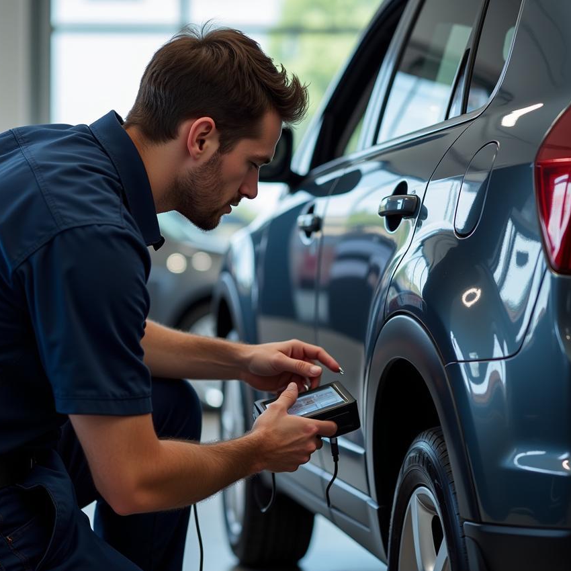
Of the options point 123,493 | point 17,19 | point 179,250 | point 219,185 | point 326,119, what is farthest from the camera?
point 17,19

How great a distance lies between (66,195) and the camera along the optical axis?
162 centimetres

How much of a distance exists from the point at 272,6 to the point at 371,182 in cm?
997

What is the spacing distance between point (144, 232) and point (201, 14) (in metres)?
10.6

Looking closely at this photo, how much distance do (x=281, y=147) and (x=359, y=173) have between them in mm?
830

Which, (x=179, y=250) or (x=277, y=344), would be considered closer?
(x=277, y=344)

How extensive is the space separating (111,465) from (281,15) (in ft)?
35.5

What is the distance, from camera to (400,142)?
2.29 m

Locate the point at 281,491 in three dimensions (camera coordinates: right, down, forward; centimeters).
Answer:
(-1, 61, 320)

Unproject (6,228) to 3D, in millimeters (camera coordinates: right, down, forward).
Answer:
(-411, -84, 1598)

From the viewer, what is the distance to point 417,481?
190 cm

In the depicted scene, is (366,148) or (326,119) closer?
(366,148)

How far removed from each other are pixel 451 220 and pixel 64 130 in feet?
2.24

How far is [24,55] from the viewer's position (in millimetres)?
11377

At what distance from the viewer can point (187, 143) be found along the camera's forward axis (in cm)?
188

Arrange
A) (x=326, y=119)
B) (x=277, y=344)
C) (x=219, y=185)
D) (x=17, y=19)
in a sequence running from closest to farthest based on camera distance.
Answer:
(x=219, y=185) < (x=277, y=344) < (x=326, y=119) < (x=17, y=19)

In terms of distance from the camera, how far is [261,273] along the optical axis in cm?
319

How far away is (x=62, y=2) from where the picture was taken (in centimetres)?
1195

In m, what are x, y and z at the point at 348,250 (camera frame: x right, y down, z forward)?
(0.14, -0.08, 2.38)

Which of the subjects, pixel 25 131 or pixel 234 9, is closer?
pixel 25 131

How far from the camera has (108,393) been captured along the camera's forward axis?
1567 mm

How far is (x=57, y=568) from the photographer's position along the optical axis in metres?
1.70

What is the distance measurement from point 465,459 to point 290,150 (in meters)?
1.80
